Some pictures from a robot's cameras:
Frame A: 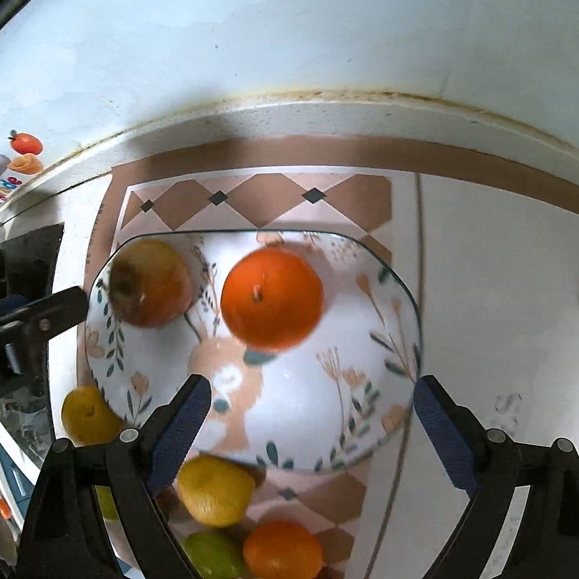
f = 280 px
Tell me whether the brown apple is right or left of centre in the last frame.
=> Left.
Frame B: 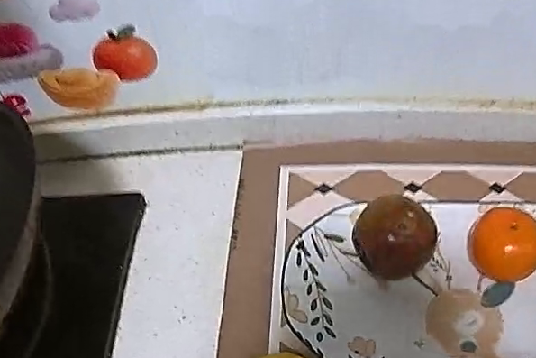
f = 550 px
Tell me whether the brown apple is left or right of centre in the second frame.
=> Right.
